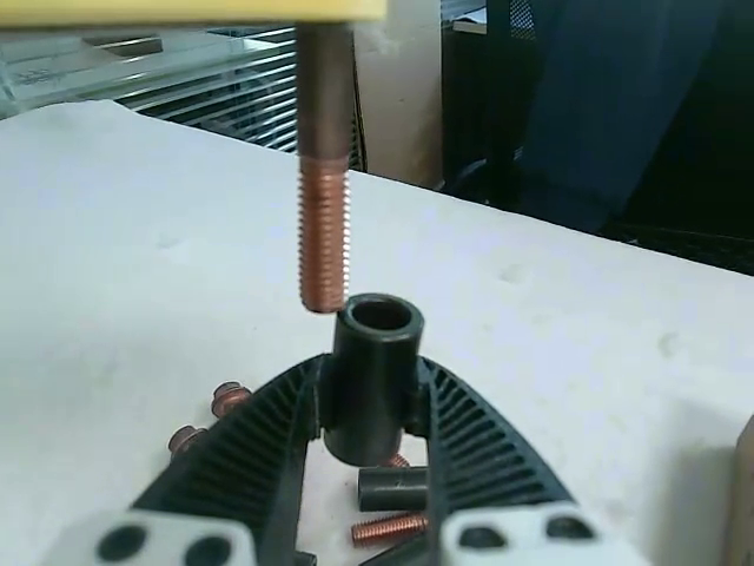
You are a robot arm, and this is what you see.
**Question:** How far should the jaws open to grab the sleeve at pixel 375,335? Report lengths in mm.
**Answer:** 20 millimeters

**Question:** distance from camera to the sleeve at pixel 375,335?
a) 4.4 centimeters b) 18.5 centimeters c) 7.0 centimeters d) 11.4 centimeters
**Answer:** d) 11.4 centimeters

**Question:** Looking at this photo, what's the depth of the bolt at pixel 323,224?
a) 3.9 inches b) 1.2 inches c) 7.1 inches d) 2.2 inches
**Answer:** a) 3.9 inches

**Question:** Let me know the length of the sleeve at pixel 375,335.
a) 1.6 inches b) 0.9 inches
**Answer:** a) 1.6 inches

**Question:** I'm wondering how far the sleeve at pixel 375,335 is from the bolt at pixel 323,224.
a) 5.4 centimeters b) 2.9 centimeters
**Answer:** b) 2.9 centimeters

